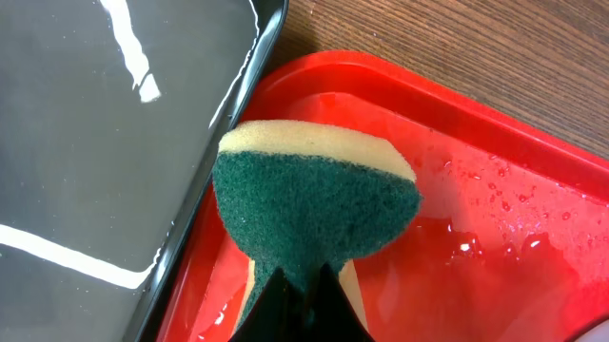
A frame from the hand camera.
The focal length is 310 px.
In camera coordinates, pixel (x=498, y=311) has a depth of 16.9 centimetres.
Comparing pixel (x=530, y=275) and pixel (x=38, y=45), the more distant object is pixel (x=530, y=275).
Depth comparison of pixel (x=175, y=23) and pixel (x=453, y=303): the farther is pixel (x=453, y=303).
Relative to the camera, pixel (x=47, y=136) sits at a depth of 11.9 centimetres.
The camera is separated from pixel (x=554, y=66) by 14.9 centimetres.
